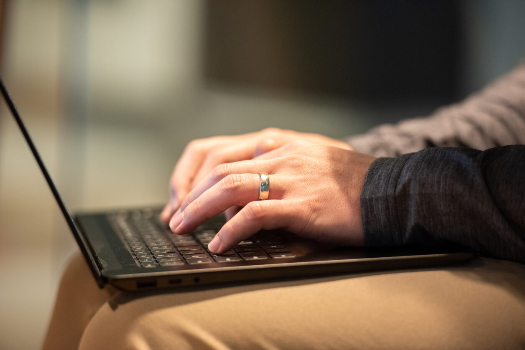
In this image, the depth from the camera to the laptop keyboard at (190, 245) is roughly 40.8 cm.
